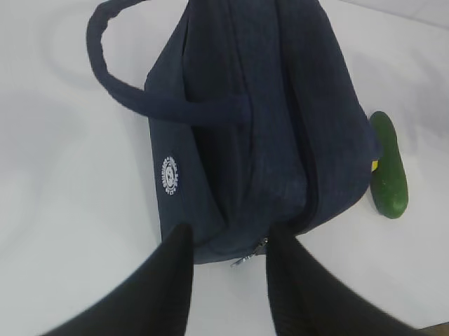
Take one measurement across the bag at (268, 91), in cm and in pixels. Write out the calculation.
Real size ≈ 20.0 cm
Edge pixels: (151, 140), (344, 61)
Size in pixels = sqrt((344 - 151)^2 + (140 - 61)^2) = 209 px
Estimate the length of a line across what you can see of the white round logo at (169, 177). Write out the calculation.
Real size ≈ 3.5 cm
Edge pixels: (169, 156), (169, 194)
Size in pixels = 194 - 156 = 38 px
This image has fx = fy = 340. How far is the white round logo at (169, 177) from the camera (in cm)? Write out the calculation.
Distance = focal length * real size / size in pixels = 340 * 3.5 / 38 = 31.3 cm
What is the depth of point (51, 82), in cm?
36.9
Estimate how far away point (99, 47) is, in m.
0.238
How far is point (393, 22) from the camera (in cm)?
72.3
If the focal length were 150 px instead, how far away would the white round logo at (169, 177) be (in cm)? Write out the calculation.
Distance = focal length * real size / size in pixels = 150 * 3.5 / 38 = 13.8 cm
